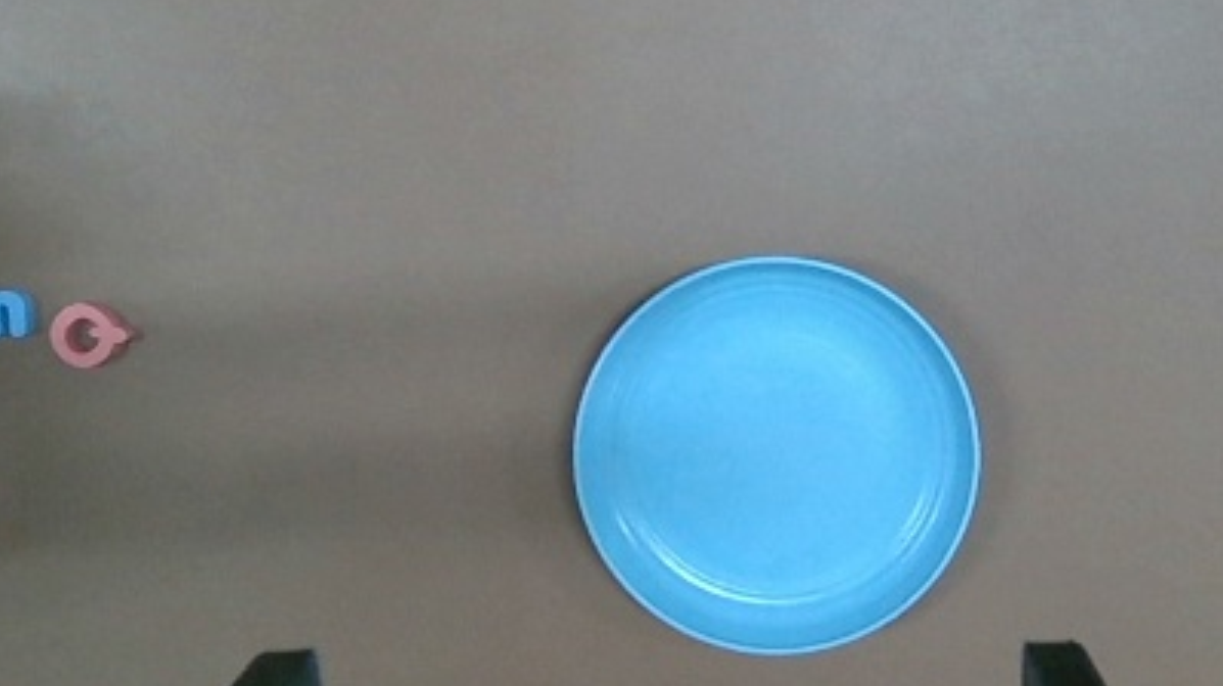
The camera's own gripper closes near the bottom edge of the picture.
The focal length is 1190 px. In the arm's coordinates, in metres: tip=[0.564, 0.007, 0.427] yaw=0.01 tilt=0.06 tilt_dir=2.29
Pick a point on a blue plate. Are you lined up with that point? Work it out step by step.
Blue plate: pixel (780, 433)
Going straight down, the gripper lands at: (760, 294)
Offset right in the picture ~ 0.008 m
Offset up in the picture ~ -0.070 m
Picture right, in the arm's axes = (cos(yaw), sin(yaw)) = (cos(0.01), sin(0.01)) = (1.000, 0.010)
Picture up, in the arm's axes = (-sin(yaw), cos(yaw)) = (-0.010, 1.000)
Move = offset right * picture right + offset up * picture up = 0.008 * (1.000, 0.010) + (-0.070) * (-0.010, 1.000) = (0.009, -0.070) m
New position = tip + move = (0.564, 0.007) + (0.009, -0.070) = (0.573, -0.063) m
Length of the move = sqrt(0.009**2 + (-0.070)**2) = 0.071 m
Lined up (within 0.02 m)? 0.071 >= 0.02, so no
